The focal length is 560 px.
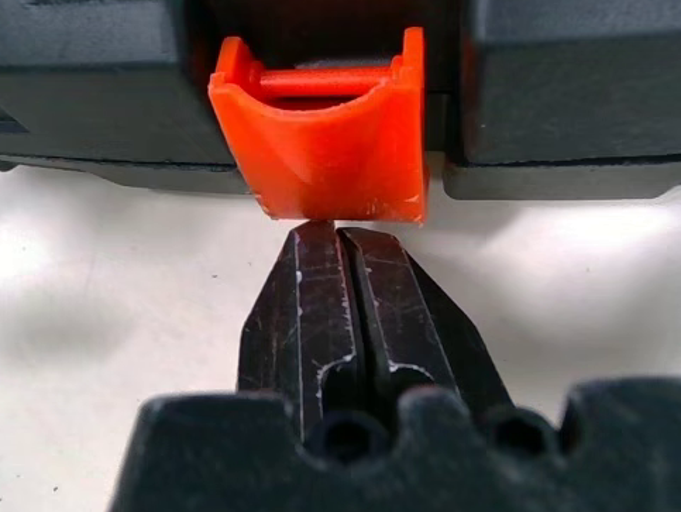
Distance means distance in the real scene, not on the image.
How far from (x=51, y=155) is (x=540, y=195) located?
0.10m

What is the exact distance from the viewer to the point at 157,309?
4.87 inches

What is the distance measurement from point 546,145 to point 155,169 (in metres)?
0.07

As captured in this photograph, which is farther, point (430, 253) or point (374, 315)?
point (430, 253)

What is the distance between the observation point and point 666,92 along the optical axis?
65mm

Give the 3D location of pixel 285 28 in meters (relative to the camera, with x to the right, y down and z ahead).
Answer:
(-0.007, -0.030, 0.072)

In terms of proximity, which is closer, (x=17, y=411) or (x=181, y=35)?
(x=181, y=35)

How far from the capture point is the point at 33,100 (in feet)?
0.26

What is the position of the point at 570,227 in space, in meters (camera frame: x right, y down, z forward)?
(0.045, -0.006, 0.113)

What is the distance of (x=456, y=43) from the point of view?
0.233 ft

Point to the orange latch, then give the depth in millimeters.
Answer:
[320, 140], 74 millimeters

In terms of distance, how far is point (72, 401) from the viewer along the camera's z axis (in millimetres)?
121

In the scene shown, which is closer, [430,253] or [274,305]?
[274,305]

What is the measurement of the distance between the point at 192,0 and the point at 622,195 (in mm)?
81

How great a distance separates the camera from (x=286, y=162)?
0.08 metres

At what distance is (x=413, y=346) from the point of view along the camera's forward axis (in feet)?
0.23

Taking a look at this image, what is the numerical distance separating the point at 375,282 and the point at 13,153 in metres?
0.08

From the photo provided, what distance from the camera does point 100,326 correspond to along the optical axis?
0.12 meters
